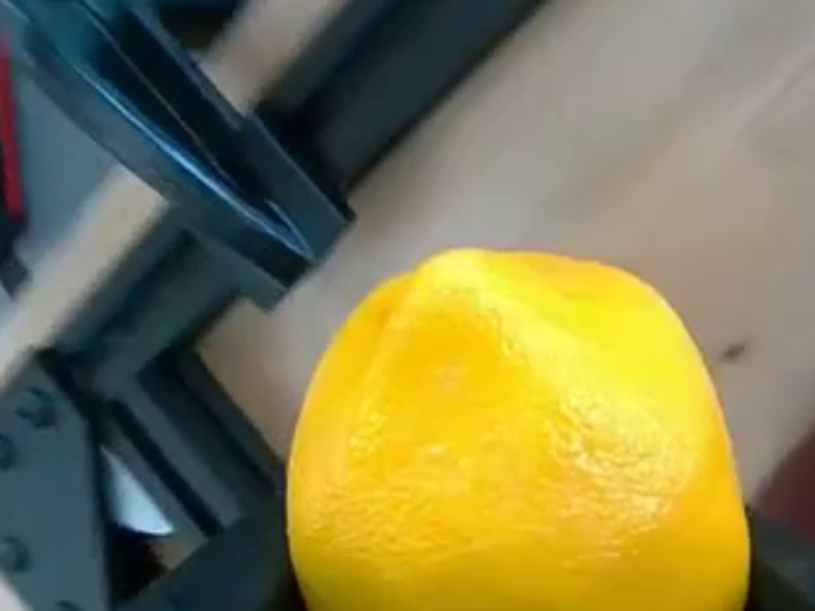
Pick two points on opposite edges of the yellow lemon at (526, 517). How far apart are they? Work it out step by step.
Real size ≈ 4.3 cm
Endpoints: (298, 583), (733, 459)
Apparent size = √((733 − 298)² + (583 − 459)²) = 452 px
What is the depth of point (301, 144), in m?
0.141
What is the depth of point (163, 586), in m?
0.076
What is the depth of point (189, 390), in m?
0.181
